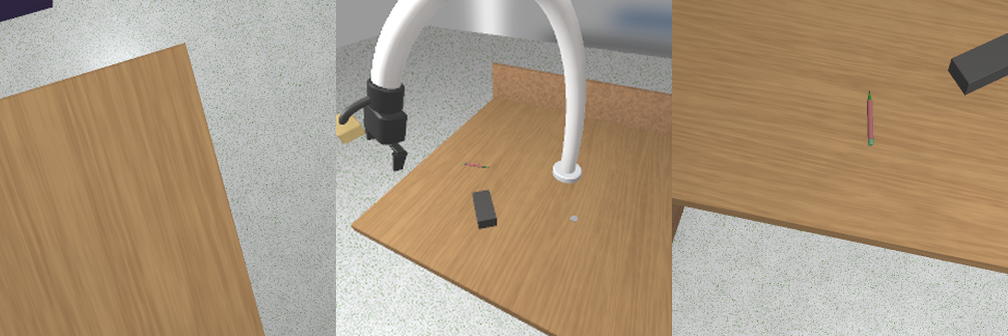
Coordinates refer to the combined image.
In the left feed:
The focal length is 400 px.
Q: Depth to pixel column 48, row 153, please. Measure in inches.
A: 11.2 inches
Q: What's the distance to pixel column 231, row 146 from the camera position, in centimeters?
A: 124.3 centimeters
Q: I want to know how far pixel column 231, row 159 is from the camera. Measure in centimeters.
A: 124.5 centimeters
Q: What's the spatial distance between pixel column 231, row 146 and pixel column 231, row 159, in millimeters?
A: 39 millimeters
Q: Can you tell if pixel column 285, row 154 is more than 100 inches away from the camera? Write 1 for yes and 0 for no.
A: 0
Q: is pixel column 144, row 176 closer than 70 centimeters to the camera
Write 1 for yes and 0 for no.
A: 1
